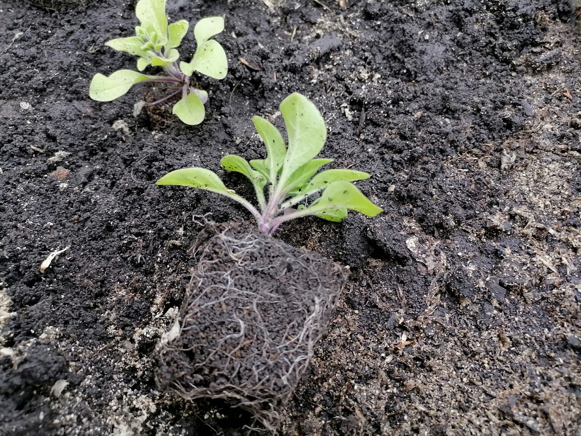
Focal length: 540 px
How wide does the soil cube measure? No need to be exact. around 0.04 m
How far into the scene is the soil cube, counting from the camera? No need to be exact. around 0.17 m
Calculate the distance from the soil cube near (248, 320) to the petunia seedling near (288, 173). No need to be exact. around 0.05 m
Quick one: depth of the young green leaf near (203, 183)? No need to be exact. around 0.18 m
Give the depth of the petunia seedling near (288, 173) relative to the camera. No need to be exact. around 0.19 m
